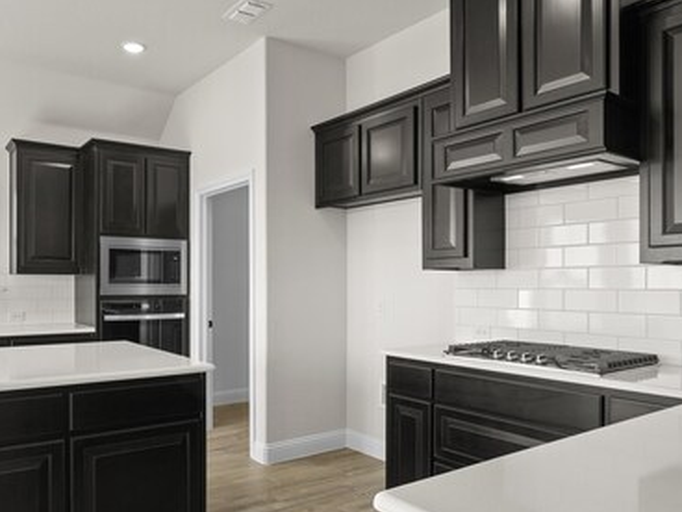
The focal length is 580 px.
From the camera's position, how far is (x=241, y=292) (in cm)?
629

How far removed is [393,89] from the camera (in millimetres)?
4194

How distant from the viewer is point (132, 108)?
5225 mm

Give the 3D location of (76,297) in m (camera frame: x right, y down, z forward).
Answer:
(-2.42, 0.38, 5.01)

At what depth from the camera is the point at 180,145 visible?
524 cm

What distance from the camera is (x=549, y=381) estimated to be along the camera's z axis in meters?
2.46

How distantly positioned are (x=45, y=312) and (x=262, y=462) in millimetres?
2477

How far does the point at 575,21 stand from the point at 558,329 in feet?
4.82

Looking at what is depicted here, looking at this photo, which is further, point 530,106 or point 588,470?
point 530,106

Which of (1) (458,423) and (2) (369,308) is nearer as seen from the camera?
(1) (458,423)

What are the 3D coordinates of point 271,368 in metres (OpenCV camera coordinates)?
(-0.50, 0.79, 4.01)

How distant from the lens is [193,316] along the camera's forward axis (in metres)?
4.87

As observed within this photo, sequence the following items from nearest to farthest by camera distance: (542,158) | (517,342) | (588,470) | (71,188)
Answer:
(588,470) → (542,158) → (517,342) → (71,188)

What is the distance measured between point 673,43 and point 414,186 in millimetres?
1518

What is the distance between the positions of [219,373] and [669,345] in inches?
169

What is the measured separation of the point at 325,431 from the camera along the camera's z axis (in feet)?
14.1

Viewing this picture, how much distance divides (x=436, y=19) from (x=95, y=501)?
3.42m

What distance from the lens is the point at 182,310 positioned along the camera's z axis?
4853 millimetres

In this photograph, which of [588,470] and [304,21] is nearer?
[588,470]

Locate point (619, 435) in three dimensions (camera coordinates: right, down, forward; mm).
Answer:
(614, 404, 1372)

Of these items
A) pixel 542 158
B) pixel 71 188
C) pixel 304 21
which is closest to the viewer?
pixel 542 158

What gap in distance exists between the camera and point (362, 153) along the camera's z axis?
3.98 metres

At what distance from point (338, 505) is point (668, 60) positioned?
104 inches
